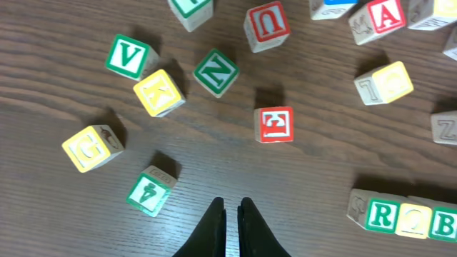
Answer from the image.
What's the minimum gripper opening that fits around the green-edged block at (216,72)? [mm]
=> 32 mm
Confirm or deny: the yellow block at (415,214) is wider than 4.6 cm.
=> No
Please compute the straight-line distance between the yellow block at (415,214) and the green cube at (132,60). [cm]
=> 28.5 cm
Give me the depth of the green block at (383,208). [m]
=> 0.207 m
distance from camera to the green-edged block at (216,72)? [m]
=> 0.196 m
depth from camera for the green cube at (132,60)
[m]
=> 0.192 m
